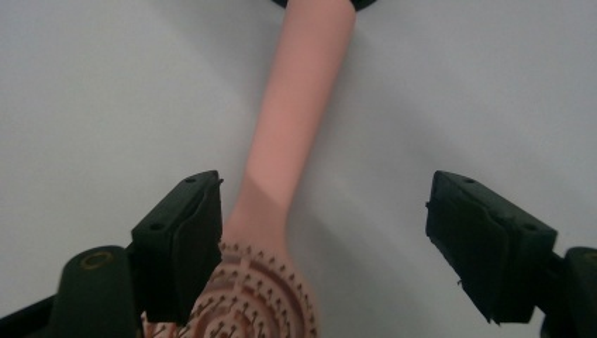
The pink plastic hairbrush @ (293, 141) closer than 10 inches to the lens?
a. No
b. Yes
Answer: b.
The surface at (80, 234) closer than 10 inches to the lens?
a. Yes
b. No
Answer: a.
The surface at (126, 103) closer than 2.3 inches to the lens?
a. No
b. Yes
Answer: a.
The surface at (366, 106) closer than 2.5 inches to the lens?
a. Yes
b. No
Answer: b.
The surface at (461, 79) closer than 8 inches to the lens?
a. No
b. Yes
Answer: b.
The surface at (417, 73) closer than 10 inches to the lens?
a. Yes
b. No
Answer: a.
